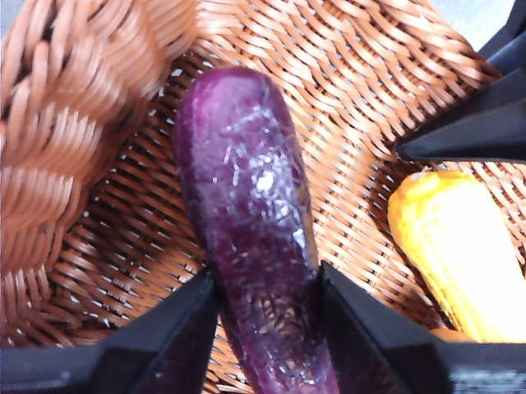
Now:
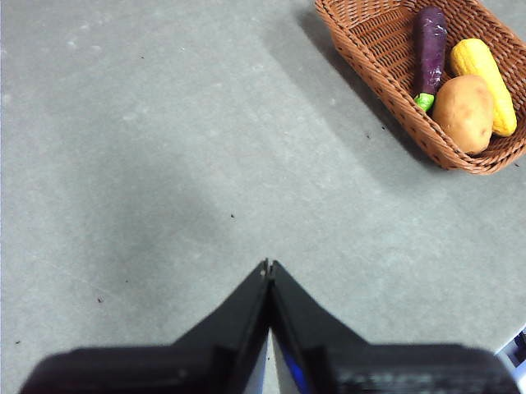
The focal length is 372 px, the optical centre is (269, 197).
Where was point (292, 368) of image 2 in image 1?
on the gripper
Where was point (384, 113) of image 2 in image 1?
out of view
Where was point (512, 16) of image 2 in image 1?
out of view
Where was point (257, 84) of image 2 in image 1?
out of view
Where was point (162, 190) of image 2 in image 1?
out of view
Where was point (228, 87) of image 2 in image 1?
out of view
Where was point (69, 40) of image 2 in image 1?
out of view
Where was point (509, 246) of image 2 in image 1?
out of view
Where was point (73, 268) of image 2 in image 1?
out of view
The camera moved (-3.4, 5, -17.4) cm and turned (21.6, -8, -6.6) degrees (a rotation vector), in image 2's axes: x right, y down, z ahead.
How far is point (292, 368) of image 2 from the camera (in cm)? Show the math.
In image 1: it moves with the camera, so can't triangulate
Depth by eye ≈ 8.4 cm
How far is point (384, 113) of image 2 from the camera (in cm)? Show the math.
In image 1: out of view, so can't triangulate
Depth by eye ≈ 46.4 cm
